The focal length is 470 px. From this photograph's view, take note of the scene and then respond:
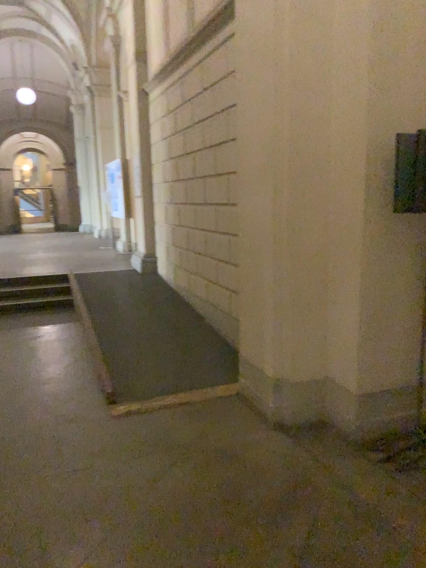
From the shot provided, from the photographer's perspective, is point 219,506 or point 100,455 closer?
point 219,506

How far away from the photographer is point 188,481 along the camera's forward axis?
252 centimetres

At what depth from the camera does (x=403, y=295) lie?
2811 mm

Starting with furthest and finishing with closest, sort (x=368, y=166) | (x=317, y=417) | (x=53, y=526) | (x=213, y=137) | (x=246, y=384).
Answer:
1. (x=213, y=137)
2. (x=246, y=384)
3. (x=317, y=417)
4. (x=368, y=166)
5. (x=53, y=526)

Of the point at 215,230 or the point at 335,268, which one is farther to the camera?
the point at 215,230

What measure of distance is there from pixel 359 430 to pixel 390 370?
42 cm

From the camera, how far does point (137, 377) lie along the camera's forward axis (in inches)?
152

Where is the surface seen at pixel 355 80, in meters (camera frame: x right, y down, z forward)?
(0.78, -1.08, 2.56)

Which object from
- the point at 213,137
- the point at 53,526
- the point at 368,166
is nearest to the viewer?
the point at 53,526

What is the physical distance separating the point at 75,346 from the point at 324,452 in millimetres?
2919

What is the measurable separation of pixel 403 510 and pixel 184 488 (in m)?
1.09

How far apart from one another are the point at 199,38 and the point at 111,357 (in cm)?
317

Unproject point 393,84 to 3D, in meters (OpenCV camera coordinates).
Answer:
(0.99, -1.06, 2.58)

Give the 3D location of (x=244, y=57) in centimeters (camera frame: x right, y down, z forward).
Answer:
(20, -138, 295)

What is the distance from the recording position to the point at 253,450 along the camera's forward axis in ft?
9.20

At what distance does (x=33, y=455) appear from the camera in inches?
110

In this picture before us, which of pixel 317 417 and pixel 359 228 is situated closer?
pixel 359 228

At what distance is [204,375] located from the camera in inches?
154

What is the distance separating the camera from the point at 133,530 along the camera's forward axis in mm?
2166

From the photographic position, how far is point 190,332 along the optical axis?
4.81 metres

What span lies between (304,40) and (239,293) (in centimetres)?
165

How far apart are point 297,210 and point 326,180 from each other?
0.82 ft

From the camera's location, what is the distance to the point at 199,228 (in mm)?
4973
